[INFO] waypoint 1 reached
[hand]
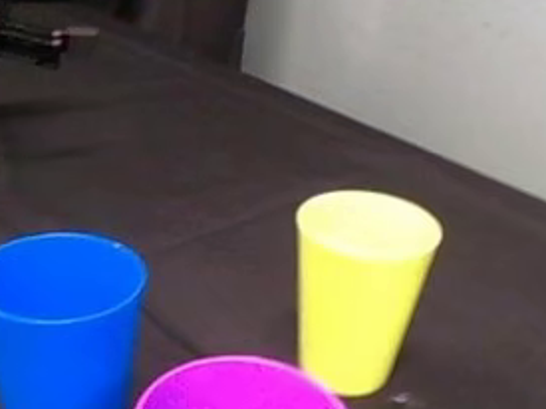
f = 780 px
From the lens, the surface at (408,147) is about 66.2 cm away.
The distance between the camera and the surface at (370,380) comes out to 36.1 cm.
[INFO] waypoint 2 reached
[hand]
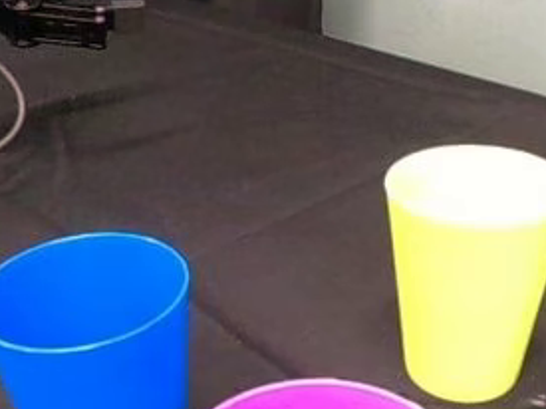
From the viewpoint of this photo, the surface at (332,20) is 113.7 cm away.
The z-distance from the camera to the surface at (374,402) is 17.6 cm.
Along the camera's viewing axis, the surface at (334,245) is 40.1 cm out.
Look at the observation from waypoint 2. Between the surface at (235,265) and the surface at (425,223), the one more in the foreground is the surface at (425,223).
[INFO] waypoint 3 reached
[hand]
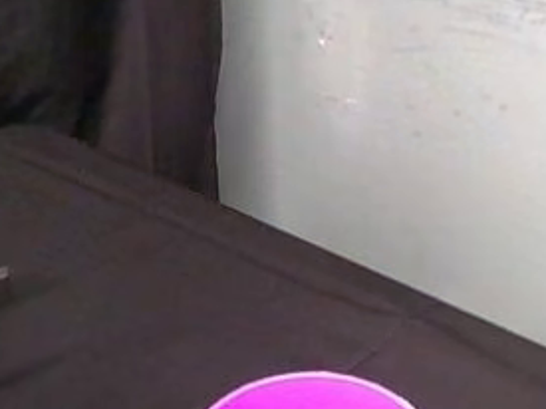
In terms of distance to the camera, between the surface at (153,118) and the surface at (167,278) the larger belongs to the surface at (153,118).
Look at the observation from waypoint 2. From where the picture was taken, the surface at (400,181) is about 28.9 cm away.
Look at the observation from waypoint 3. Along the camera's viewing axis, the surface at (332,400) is 17.8 cm out.
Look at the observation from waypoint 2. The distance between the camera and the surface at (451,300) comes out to 26.6 cm.
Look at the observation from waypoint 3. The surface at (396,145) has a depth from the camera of 89.0 cm.
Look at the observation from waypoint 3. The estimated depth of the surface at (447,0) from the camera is 78.0 cm.
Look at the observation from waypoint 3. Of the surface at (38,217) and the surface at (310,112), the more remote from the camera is the surface at (310,112).
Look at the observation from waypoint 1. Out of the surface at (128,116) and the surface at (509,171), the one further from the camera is the surface at (509,171).
